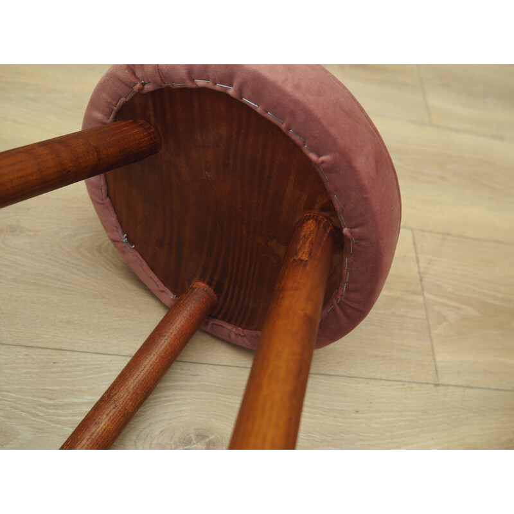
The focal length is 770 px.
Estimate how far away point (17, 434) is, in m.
0.87
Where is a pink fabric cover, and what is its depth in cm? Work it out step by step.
Location: (322, 144)
Opposite edges: (114, 67), (394, 247)
Apparent size = √((394 − 114)² + (247 − 67)²) = 333 px
True size ≈ 32.4 cm
Depth = focal length × true size ÷ apparent size = 770 × 32.4 ÷ 333 = 74.9 cm
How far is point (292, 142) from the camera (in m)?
0.74
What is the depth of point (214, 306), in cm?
94.2
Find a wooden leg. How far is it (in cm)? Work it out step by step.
Location: (287, 343)
Opposite edges: (260, 447), (320, 216)
Apparent size = √((320 − 260)² + (447 − 216)²) = 239 px
True size ≈ 20.4 cm
Depth = focal length × true size ÷ apparent size = 770 × 20.4 ÷ 239 = 65.7 cm
